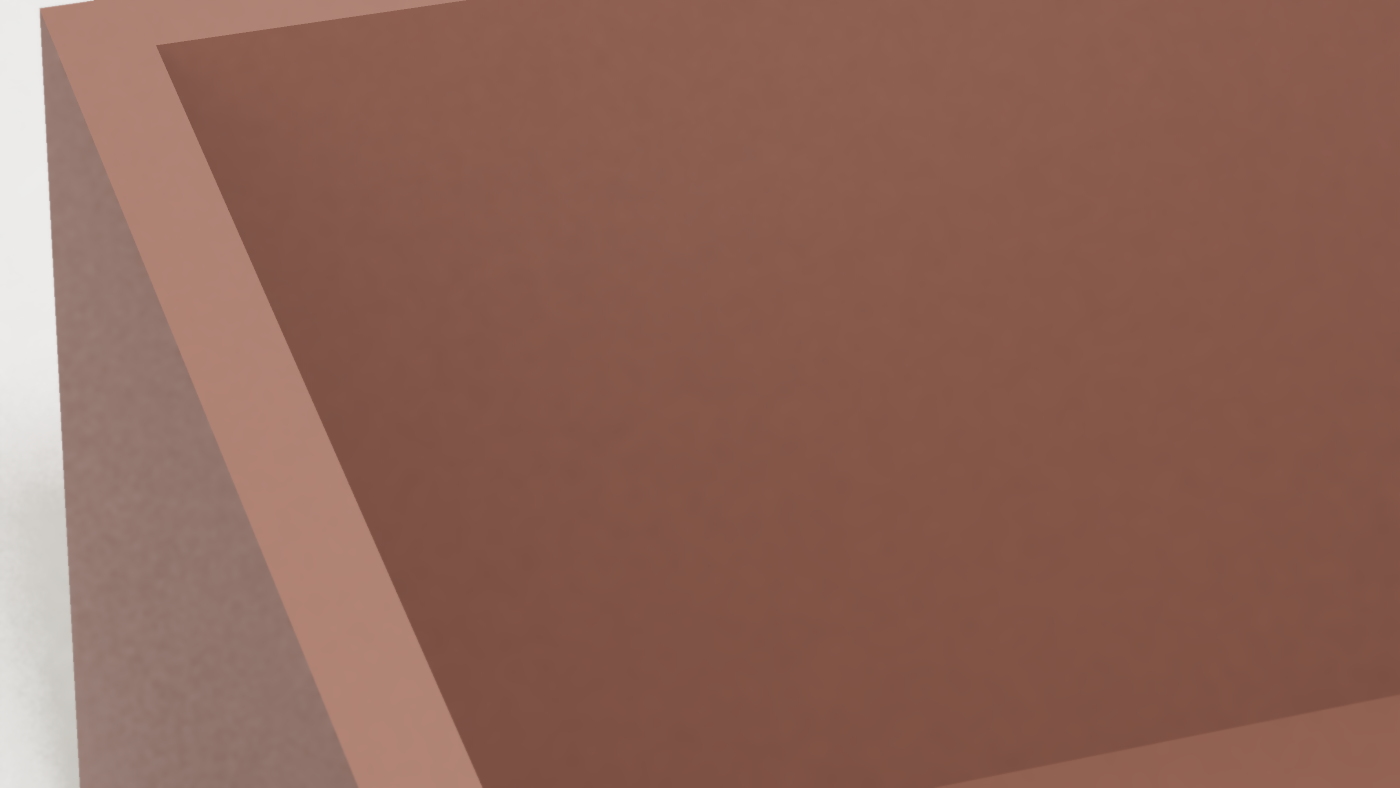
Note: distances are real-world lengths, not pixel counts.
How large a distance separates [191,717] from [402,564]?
6.4cm

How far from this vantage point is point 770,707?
52.4cm

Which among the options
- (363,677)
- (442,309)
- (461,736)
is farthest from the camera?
(461,736)

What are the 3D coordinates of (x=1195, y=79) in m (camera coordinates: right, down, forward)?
(0.052, -0.033, 0.489)

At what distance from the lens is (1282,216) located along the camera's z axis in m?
0.51

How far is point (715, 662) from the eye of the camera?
51.7cm

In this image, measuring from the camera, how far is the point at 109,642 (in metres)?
0.47

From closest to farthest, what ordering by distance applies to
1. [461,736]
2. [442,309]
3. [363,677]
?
[363,677] < [442,309] < [461,736]

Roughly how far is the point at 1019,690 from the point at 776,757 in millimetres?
29

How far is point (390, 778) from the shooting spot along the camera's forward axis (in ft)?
1.20

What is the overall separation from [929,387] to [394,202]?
69 mm

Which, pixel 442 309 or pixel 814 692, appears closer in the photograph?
pixel 442 309

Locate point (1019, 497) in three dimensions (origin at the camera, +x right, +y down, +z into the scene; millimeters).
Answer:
(35, 11, 517)

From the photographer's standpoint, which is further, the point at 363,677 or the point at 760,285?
the point at 760,285

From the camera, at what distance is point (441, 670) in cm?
50.4

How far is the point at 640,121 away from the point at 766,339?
34 mm

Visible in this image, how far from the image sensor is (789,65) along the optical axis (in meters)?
0.47

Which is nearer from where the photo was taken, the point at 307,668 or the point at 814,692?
the point at 307,668

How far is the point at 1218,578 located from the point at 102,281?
0.15m

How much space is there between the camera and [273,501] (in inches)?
15.39

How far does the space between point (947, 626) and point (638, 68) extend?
0.09 meters

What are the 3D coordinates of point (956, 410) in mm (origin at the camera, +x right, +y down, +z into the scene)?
(28, 2, 506)

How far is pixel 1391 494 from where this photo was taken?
0.54 meters
